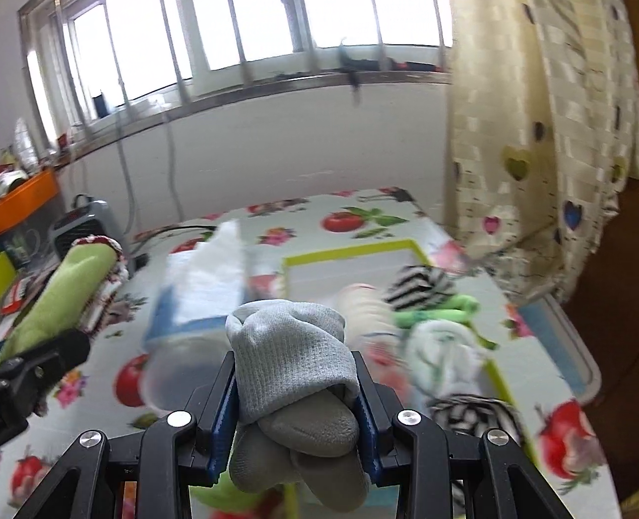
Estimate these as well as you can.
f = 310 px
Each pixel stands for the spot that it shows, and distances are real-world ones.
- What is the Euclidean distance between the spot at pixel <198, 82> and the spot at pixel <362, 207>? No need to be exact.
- Around 47cm
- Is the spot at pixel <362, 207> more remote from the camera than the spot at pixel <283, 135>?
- Nope
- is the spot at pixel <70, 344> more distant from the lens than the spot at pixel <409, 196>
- Nope
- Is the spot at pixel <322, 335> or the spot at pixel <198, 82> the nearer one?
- The spot at pixel <322, 335>
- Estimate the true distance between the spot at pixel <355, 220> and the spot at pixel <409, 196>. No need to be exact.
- Around 13cm
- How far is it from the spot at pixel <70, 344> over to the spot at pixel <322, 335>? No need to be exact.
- Around 12cm
